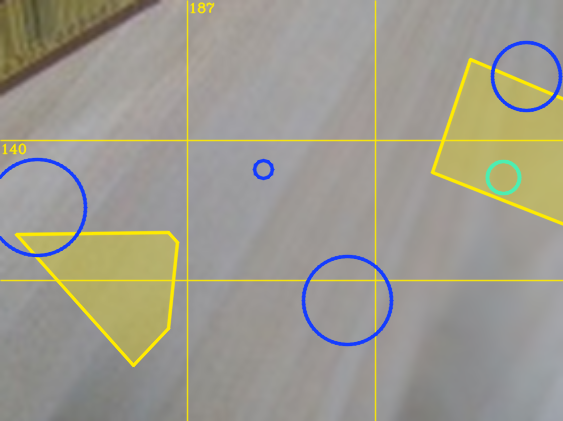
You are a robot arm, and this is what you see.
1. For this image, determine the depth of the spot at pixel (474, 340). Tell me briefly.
13.4cm.
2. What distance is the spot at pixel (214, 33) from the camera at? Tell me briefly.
15.8cm or so.
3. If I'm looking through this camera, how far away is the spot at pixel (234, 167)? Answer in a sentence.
It's 14.3cm away.
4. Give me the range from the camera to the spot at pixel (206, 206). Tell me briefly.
13.9cm.
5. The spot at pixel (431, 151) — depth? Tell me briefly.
Looks like 15.2cm.
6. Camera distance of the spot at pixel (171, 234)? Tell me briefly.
Looks like 13.5cm.
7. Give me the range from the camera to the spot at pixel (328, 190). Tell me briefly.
14.4cm from the camera.
